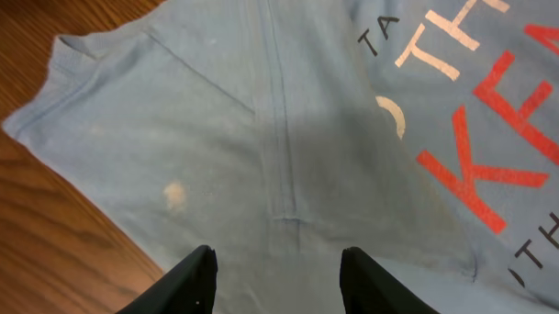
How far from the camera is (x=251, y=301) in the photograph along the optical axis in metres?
0.168

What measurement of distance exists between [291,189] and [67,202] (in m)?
0.144

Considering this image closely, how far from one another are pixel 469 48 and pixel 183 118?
0.163 metres

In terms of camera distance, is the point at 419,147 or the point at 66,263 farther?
the point at 66,263

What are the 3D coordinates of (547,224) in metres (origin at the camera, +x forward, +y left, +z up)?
(0.150, -0.135, -0.034)

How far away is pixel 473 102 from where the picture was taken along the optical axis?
15.6 cm

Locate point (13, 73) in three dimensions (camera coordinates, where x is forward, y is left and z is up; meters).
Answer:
(0.196, 0.179, 0.056)

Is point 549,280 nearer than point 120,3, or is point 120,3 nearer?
point 549,280

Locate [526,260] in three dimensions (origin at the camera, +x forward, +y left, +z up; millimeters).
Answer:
(151, -125, -52)

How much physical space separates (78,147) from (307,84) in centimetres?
14.5

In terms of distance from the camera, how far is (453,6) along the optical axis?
158 millimetres

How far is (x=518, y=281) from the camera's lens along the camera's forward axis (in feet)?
0.496

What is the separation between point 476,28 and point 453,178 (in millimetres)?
81

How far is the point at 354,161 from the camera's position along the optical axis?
160mm

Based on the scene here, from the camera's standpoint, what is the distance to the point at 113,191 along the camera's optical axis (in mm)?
179

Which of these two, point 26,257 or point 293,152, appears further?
point 26,257

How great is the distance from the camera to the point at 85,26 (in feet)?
0.623

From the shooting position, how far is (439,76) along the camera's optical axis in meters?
0.158

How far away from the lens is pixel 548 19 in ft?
0.501

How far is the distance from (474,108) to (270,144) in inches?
4.32
